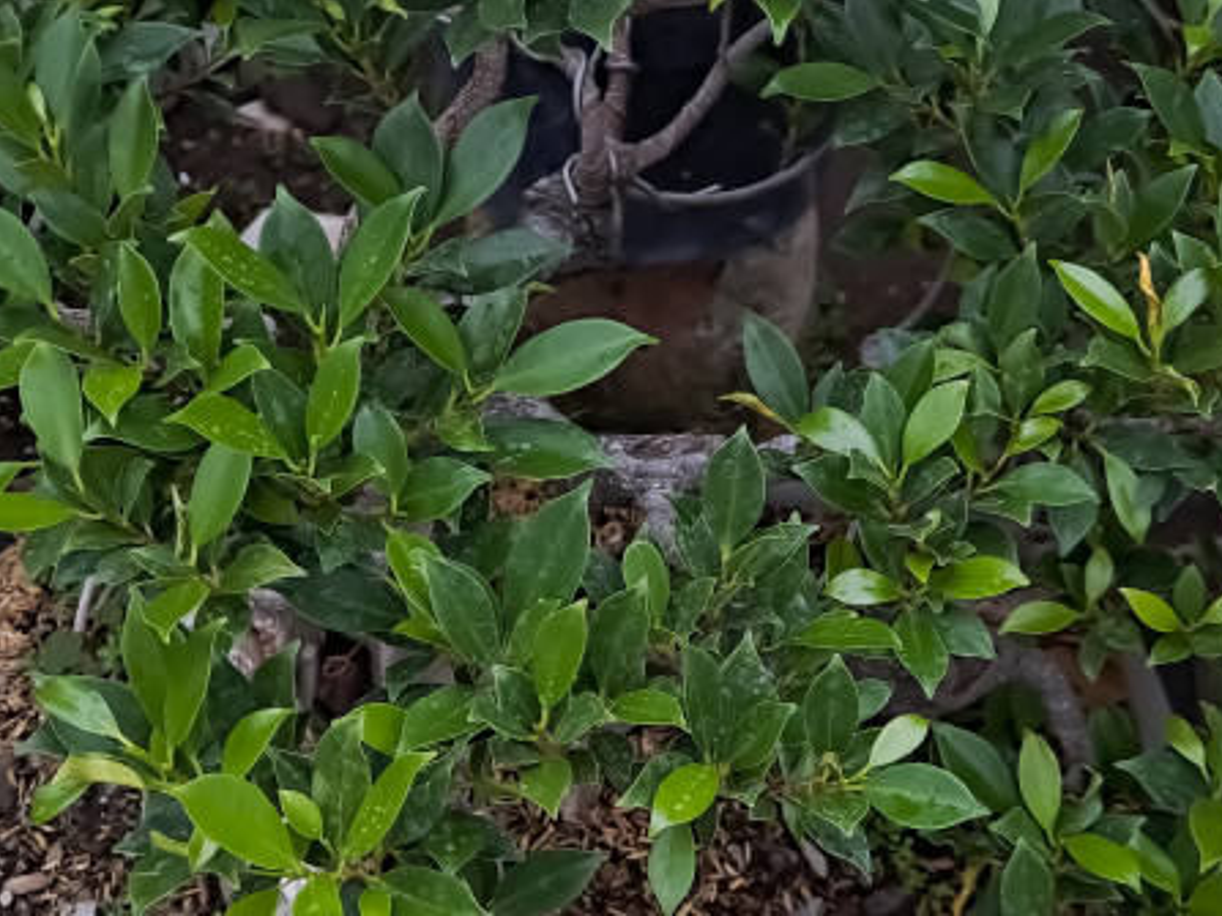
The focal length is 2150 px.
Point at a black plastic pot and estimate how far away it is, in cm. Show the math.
Position in the image: (687, 168)
Edges: (441, 64), (810, 198)
Span in pixels = √((810 - 441)² + (198 - 64)²) = 393 px
Real span ≈ 20.6 cm
Depth = focal length · real span / span in pixels = 2150 · 20.6 / 393 = 112.7 cm
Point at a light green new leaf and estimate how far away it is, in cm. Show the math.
Position in the image: (567, 356)
Edges: (496, 381), (646, 334)
Span in pixels = √((646 - 496)² + (381 - 334)²) = 157 px
Real span ≈ 5.8 cm
Depth = focal length · real span / span in pixels = 2150 · 5.8 / 157 = 79.4 cm
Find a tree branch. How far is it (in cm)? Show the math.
Position in the image: (701, 97)
Edges: (635, 173), (764, 20)
Span in pixels = √((764 - 635)² + (173 - 20)²) = 200 px
Real span ≈ 9.3 cm
Depth = focal length · real span / span in pixels = 2150 · 9.3 / 200 = 100.0 cm
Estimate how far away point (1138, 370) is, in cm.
81.7
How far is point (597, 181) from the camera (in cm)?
100.3
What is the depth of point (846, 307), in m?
1.301
